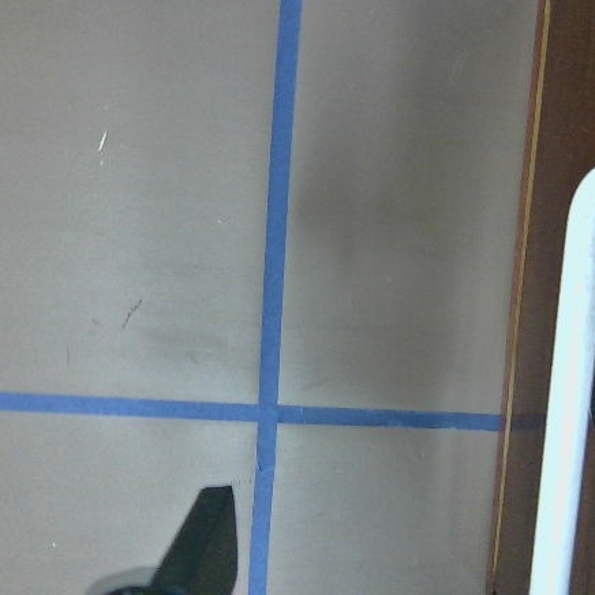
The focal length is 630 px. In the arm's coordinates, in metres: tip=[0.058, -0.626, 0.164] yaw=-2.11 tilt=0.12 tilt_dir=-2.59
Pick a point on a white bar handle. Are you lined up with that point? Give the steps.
White bar handle: pixel (579, 377)
Going straight down, the gripper lands at: (364, 322)
Gap right in the picture ≈ 0.049 m
Gap up in the picture ≈ 0.021 m, ignoring height (the point only appears below the landing spot because of the viewpoint)
Picture right, in the arm's axes = (cos(yaw), sin(yaw)) = (cos(-2.11), sin(-2.11)) = (-0.513, -0.858)
Picture up, in the arm's axes = (-sin(yaw), cos(yaw)) = (0.858, -0.513)
Move = gap right * picture right + gap up * picture up = 0.049 * (-0.513, -0.858) + 0.021 * (0.858, -0.513) = (-0.007, -0.053) m
New position = tip + move = (0.058, -0.626) + (-0.007, -0.053) = (0.051, -0.679) m
Length of the move = sqrt((-0.007)^2 + (-0.053)^2) = 0.053 m
Lined up (within 0.02 m)? 0.053 >= 0.02, so no
